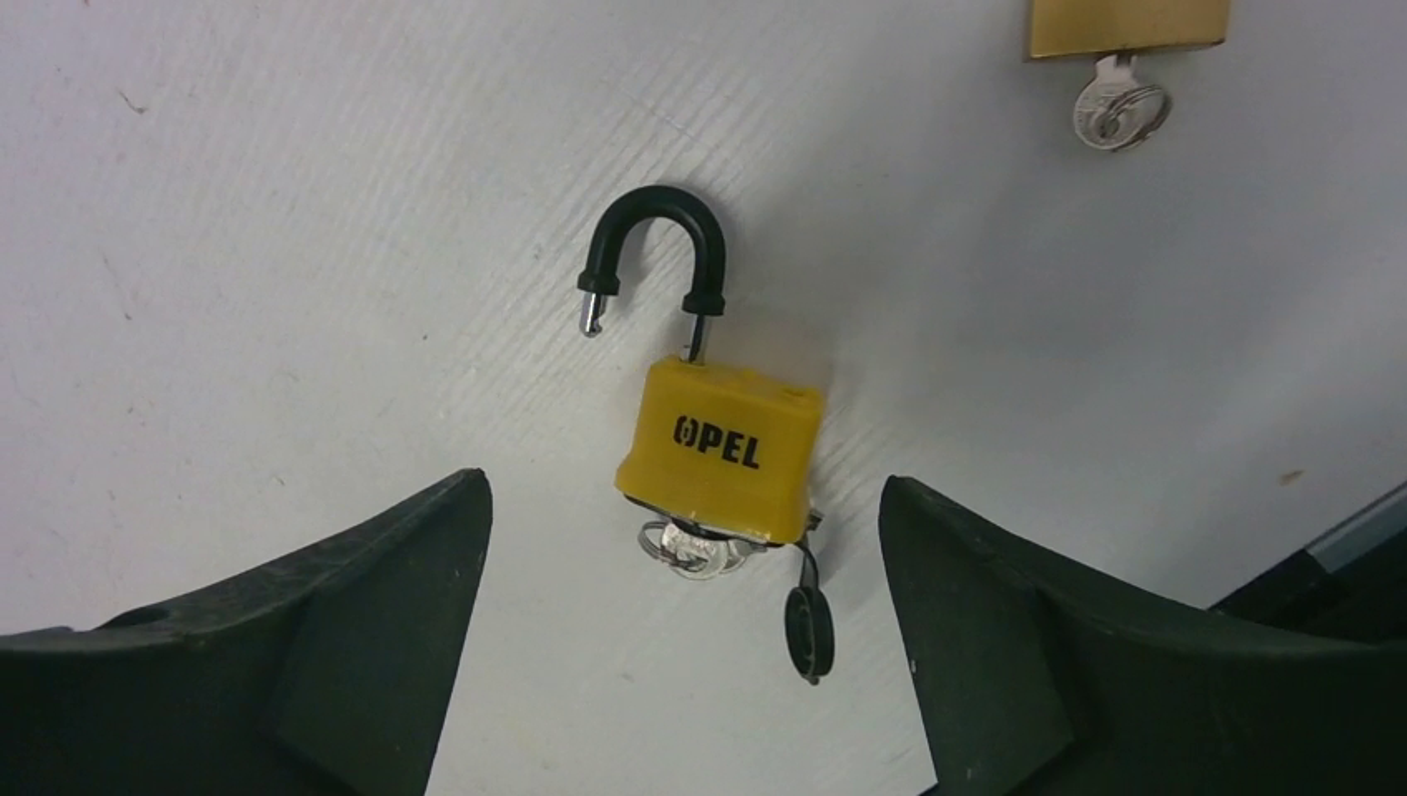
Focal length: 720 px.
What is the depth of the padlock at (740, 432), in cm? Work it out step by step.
Actual span ~ 4.9 cm
Opposite edges: (627, 458), (821, 415)
Span in the image = sqrt((821 - 627)**2 + (458 - 415)**2) = 199 px
Depth = focal length * actual span / span in the image = 720 * 4.9 / 199 = 17.7 cm
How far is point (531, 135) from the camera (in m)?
0.18
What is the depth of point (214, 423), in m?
0.23
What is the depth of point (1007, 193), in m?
0.17
